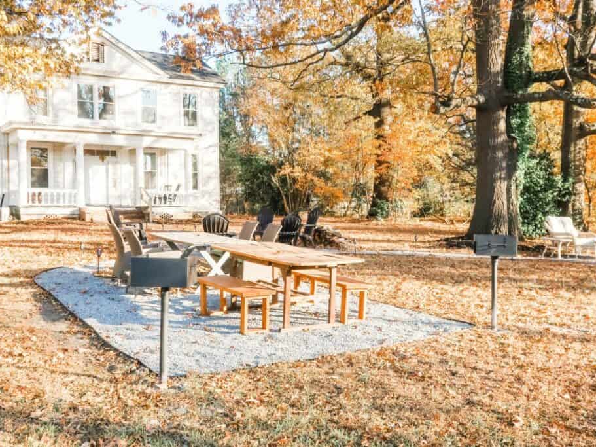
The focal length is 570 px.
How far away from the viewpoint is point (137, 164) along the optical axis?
2563cm

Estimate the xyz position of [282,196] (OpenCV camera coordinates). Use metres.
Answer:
(-0.84, -1.47, 30.55)

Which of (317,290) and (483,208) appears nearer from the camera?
(317,290)

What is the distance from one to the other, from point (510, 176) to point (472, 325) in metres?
10.4

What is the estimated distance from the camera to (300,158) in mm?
25984

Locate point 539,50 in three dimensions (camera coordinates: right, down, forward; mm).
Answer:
(9075, -6518, 21417)

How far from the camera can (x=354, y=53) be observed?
82.0 ft

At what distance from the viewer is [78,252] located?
1396 cm

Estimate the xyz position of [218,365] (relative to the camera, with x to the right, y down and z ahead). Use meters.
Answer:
(-0.76, 1.35, 5.44)

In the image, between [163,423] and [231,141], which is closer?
[163,423]

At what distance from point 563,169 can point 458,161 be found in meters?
9.50

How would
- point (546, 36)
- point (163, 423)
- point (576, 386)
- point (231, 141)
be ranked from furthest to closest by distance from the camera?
1. point (231, 141)
2. point (546, 36)
3. point (576, 386)
4. point (163, 423)

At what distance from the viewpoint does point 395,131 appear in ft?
87.5

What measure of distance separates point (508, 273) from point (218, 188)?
763 inches

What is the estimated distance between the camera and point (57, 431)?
155 inches

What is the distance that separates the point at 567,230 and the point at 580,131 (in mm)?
6141

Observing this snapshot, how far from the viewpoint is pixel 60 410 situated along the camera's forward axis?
14.1 feet

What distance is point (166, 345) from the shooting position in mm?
4903

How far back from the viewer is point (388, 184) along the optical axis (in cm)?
2847

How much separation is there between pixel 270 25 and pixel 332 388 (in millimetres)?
10834

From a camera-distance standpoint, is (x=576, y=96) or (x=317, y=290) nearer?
(x=317, y=290)

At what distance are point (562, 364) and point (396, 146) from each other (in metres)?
21.5

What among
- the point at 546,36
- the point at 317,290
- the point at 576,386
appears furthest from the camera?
the point at 546,36
